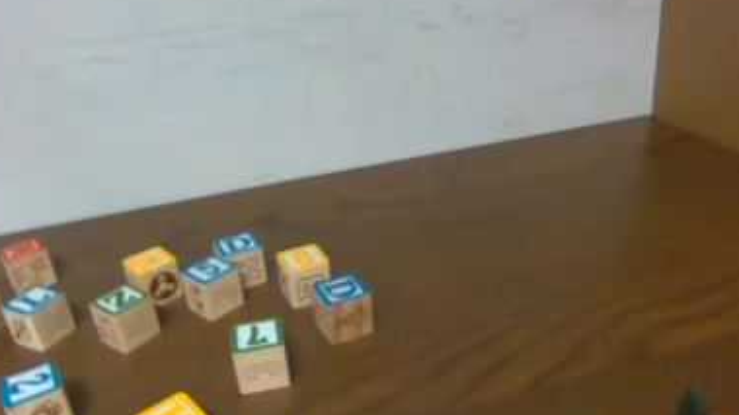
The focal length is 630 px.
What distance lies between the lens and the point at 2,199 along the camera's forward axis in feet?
1.829

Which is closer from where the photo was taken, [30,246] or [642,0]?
[30,246]

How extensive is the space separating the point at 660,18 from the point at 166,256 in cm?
56.7

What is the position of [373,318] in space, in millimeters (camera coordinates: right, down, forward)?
(2, 74, 418)

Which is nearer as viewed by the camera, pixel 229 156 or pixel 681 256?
pixel 681 256

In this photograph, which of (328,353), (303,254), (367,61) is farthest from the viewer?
(367,61)

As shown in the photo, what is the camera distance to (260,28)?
57.5 cm

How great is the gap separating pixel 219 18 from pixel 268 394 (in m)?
0.349

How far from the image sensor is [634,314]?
40.6cm

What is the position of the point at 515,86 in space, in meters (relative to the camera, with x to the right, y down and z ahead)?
(0.151, -0.124, 0.677)

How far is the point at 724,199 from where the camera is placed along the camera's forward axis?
54.2cm

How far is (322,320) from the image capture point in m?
0.399

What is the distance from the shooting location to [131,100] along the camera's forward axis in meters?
0.562

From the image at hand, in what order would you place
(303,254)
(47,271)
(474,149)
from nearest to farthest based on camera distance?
(303,254)
(47,271)
(474,149)

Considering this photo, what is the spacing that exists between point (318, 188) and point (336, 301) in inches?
9.77

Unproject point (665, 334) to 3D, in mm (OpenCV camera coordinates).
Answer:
(179, 77, 386)

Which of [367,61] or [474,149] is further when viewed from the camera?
[474,149]

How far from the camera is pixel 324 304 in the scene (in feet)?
1.279

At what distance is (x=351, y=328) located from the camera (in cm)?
39.5

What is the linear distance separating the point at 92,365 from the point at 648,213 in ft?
1.432

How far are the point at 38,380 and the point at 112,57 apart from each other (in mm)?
312

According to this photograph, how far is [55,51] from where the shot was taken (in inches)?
20.82

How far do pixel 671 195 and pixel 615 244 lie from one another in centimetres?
10.4
